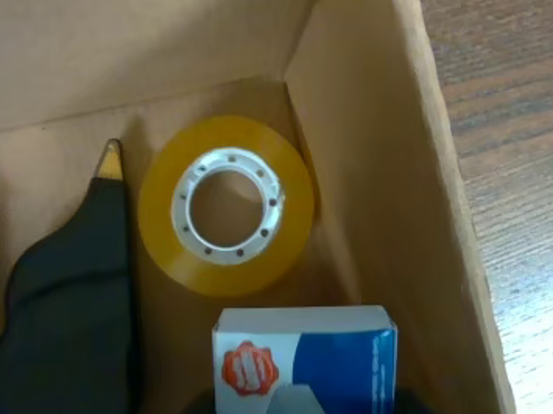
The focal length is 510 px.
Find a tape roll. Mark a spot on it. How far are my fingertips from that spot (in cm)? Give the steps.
Where the fingertips would meet: pixel (307, 413), depth ≈ 9.5 cm
Tape roll: pixel (229, 142), depth ≈ 16.1 cm
Ahead = object depth − fingertip depth = 16.1 − 9.5 = 6.6 cm
Right of the fingertips ≈ -2.5 cm
Down from the fingertips ≈ -6.3 cm
Straight-line distance = √(ahead² + right² + down²) = √(6.6² + (-2.5)² + (-6.3)²) = 9.5 cm
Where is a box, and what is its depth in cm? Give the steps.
Pixel: (302, 357)
Opposite edges: (217, 410), (391, 410)
Apparent span = 391 − 217 = 174 px
Real span ≈ 2.8 cm
Distance from the camera = focal length × real span / apparent span = 510 × 2.8 / 174 = 8.2 cm
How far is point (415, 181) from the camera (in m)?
0.097
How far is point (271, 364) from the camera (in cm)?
7.9
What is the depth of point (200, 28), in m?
0.126
